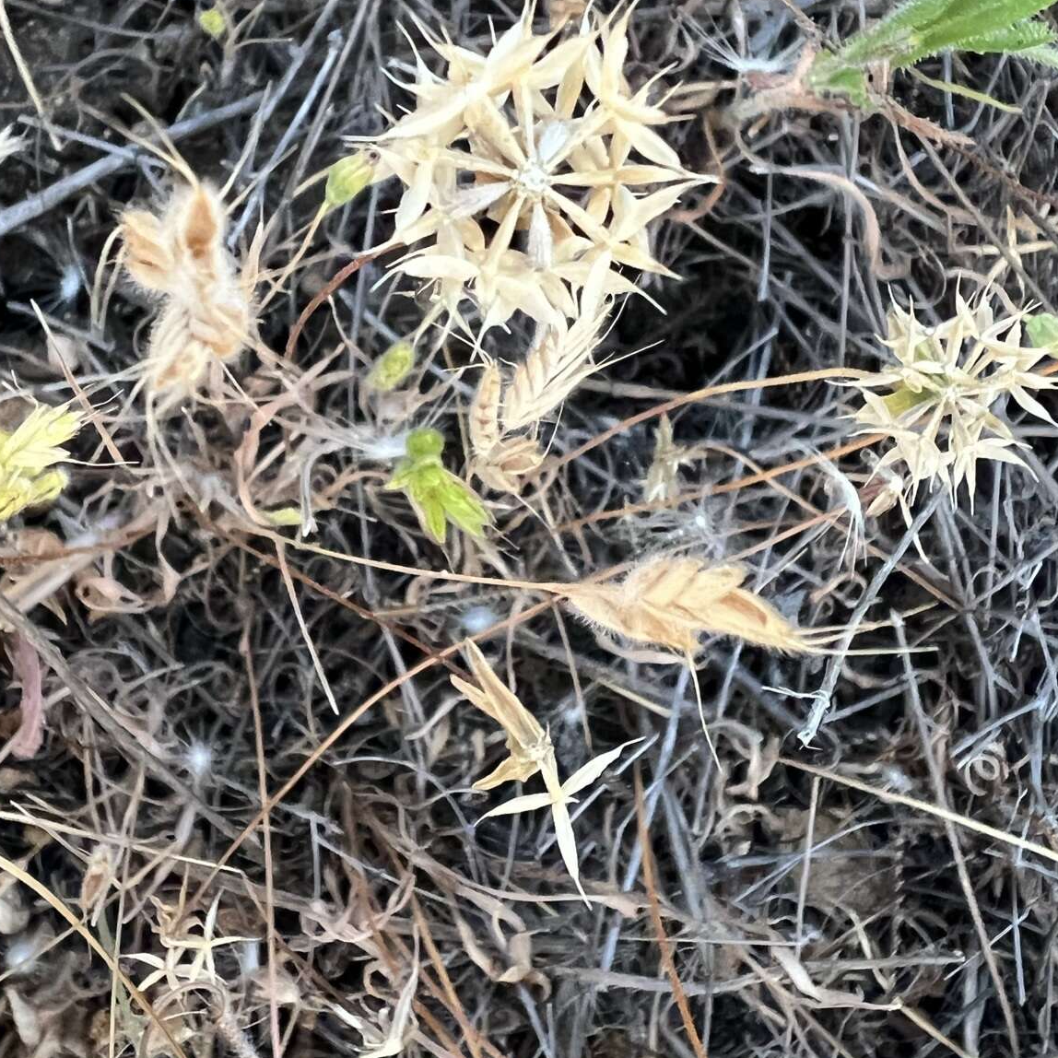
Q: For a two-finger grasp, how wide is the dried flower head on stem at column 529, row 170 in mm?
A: Approx. 20 mm.
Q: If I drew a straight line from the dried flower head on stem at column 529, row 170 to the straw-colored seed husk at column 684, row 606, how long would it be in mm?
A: Approx. 30 mm.
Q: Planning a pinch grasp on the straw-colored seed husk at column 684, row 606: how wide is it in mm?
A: Approx. 6 mm.
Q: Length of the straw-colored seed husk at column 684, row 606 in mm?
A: Approx. 15 mm.
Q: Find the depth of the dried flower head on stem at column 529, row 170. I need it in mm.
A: Approx. 107 mm.
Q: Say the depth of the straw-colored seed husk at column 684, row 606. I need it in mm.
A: Approx. 118 mm.
